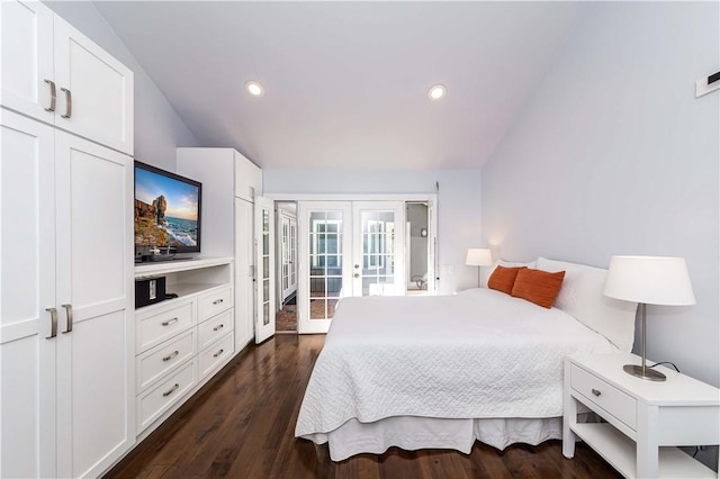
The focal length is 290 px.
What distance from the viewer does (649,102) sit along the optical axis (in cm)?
181

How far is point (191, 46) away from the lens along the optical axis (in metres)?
2.43

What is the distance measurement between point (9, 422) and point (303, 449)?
131cm

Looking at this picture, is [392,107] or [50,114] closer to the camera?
[50,114]

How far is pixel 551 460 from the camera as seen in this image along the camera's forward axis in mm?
1633

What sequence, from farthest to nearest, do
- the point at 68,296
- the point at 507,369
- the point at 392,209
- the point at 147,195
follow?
the point at 392,209 → the point at 147,195 → the point at 507,369 → the point at 68,296

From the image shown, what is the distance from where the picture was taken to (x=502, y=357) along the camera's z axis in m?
1.67

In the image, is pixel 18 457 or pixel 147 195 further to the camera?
pixel 147 195

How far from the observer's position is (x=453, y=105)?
3.01 metres

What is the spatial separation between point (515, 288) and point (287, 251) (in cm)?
380

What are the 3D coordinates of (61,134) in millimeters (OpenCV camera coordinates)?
(-1344, -473, 1292)

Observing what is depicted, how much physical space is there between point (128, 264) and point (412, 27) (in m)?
2.64

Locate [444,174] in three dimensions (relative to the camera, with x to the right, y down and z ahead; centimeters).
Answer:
(121, -92, 408)

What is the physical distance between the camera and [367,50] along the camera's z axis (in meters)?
2.48

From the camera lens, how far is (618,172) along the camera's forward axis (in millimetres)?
2029

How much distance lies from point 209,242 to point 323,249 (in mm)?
1471

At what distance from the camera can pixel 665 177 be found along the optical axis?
5.62ft

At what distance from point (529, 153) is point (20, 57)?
369 centimetres

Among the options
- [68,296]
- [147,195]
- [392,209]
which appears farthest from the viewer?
[392,209]

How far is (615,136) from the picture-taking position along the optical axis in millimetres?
2045

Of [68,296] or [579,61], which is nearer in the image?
[68,296]

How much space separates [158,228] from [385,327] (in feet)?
6.24

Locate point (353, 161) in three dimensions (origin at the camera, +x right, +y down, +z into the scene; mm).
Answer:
(-83, -1046, 3842)
